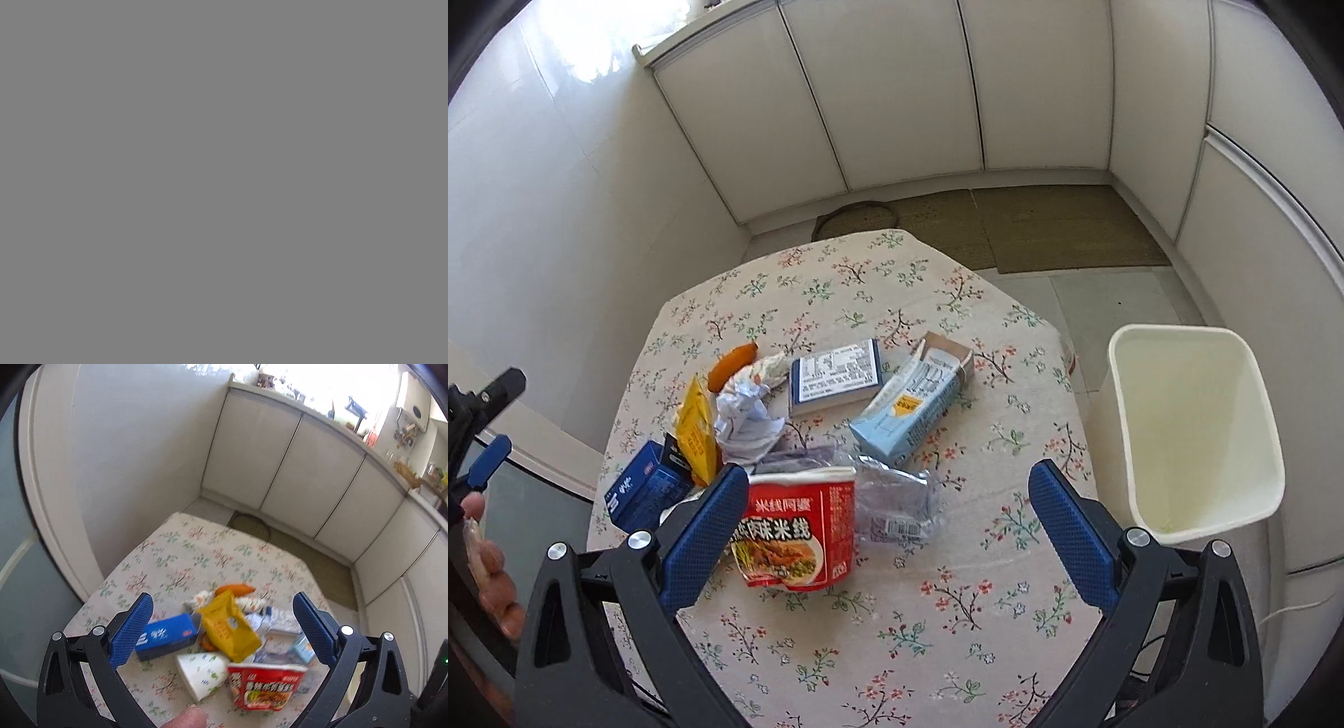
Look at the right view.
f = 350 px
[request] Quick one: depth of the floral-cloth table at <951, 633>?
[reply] about 20.6 cm
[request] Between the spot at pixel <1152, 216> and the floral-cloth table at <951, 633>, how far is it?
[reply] about 99.9 cm
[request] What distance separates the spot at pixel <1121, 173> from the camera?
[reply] about 70.1 cm
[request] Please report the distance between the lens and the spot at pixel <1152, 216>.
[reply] about 65.1 cm
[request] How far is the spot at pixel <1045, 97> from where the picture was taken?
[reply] about 61.5 cm
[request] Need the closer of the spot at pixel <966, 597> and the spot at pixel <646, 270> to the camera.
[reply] the spot at pixel <966, 597>
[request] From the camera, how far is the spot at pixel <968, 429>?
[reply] about 29.3 cm
